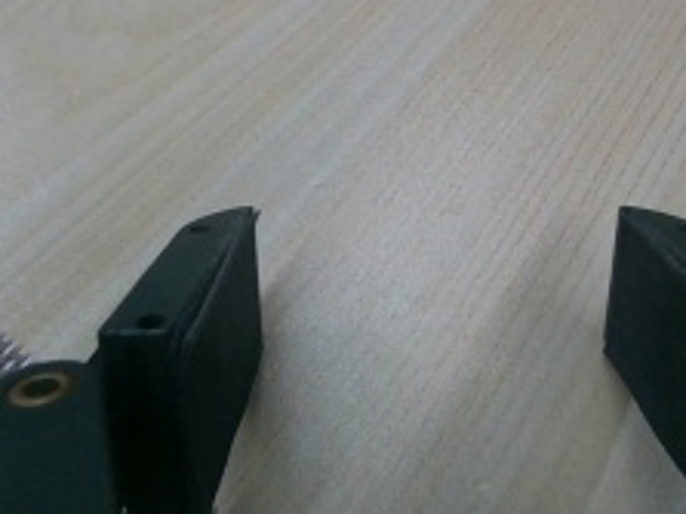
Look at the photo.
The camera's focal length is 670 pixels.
Q1. Next, the distance between the surface at x=521, y=272 and the surface at x=303, y=481. Use a full sentence.
A1. From the surface at x=521, y=272 to the surface at x=303, y=481 it is 0.049 meters.

Q2. I want to know how far the surface at x=462, y=53 is from the camera. Use a full sentence.
A2. The estimated depth of the surface at x=462, y=53 from the camera is 0.136 meters.

Q3. the surface at x=666, y=198 further than 0.27 meters from cam
Yes or no?
A3. no

Q4. camera to the surface at x=303, y=481 distance pls
Use a full sentence.
A4. The surface at x=303, y=481 appears at a camera distance of 0.098 meters.

Q5. Guess how far the surface at x=256, y=50 is from the lens. Use a full sentence.
A5. In camera coordinates, the surface at x=256, y=50 has a depth of 0.138 meters.

Q6. What depth would a depth sensor at the camera report for the surface at x=576, y=161? Use a full sentence.
A6. From the viewpoint of this photo, the surface at x=576, y=161 is 0.122 meters away.

Q7. i need the depth for the surface at x=521, y=272
Use a full sentence.
A7. The surface at x=521, y=272 has a depth from the camera of 0.112 meters.

